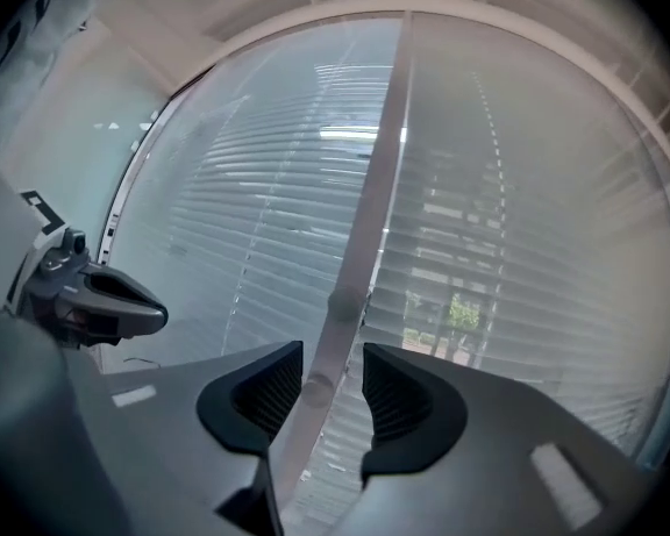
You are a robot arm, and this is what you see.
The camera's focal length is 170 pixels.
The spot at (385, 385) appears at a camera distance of 74 mm.
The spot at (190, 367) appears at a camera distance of 53 mm.
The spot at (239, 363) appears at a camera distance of 66 mm.
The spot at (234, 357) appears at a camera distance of 70 mm.
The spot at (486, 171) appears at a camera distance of 161 mm.
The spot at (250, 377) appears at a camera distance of 57 mm.
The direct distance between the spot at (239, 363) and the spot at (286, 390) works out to 32 mm.
